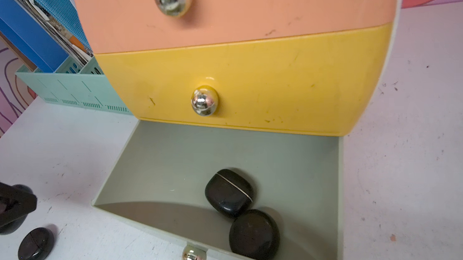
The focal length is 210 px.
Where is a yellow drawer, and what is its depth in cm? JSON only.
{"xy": [292, 84], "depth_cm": 14.6}
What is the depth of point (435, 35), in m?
0.313
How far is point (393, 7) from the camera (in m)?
0.103
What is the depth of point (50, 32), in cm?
38.1
